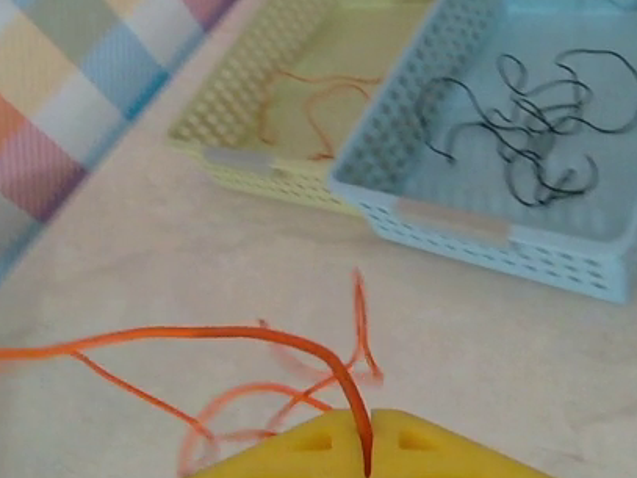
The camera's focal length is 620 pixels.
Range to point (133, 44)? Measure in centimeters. 82.1 centimeters, roughly.
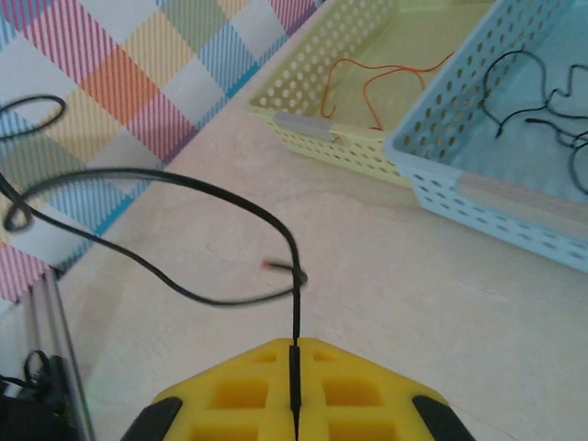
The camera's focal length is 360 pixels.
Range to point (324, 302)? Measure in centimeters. 31.5 centimeters, roughly.
